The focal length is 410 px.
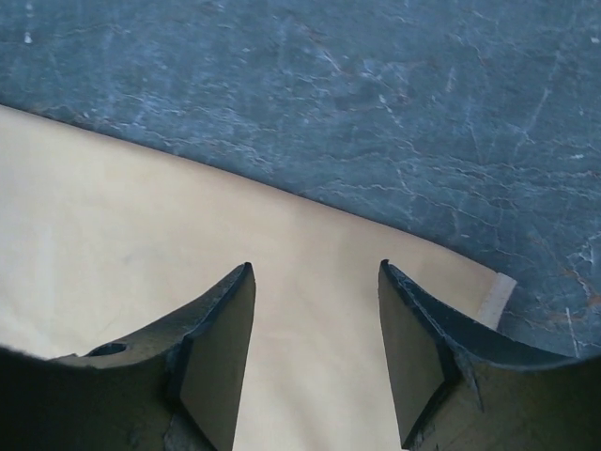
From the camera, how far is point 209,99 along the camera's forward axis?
0.241m

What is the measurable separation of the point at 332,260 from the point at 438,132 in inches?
3.20

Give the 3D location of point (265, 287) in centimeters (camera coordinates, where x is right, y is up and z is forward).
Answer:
(-1.9, -3.3, 22.0)

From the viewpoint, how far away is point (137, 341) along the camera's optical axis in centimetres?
8.2

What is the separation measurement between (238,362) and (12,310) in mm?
252

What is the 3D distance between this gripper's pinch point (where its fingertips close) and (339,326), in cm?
6.6

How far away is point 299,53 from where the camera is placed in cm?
22.2

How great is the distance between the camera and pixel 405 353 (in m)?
0.099

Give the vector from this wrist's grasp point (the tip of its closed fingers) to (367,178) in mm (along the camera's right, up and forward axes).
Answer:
(28, 41, 54)

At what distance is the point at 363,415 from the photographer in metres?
0.197

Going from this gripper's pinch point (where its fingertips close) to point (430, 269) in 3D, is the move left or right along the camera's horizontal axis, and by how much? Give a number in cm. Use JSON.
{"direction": "right", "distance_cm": 5.6}

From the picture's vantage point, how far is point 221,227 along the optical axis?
23.2 centimetres

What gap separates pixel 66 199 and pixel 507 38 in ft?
0.914

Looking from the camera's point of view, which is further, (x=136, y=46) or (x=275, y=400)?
(x=136, y=46)

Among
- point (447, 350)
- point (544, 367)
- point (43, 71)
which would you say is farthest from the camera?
point (43, 71)

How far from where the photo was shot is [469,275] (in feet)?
0.601

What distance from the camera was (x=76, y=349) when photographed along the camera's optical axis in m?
0.267

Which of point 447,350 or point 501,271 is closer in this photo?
point 447,350

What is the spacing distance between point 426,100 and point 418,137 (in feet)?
0.062

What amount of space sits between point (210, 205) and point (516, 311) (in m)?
0.167

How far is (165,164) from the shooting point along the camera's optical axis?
249 millimetres

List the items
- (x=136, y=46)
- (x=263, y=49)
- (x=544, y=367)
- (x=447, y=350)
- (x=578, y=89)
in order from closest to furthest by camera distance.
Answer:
(x=544, y=367)
(x=447, y=350)
(x=578, y=89)
(x=263, y=49)
(x=136, y=46)

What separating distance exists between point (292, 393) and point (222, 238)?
0.092 meters

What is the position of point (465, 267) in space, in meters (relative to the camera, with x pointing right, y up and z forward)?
(0.076, -0.019, 0.184)

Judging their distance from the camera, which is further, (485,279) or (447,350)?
(485,279)

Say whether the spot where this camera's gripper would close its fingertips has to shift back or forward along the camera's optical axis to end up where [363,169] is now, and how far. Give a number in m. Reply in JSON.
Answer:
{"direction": "forward", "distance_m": 0.055}

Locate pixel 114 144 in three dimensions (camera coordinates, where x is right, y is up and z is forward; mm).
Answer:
(-119, 52, 265)
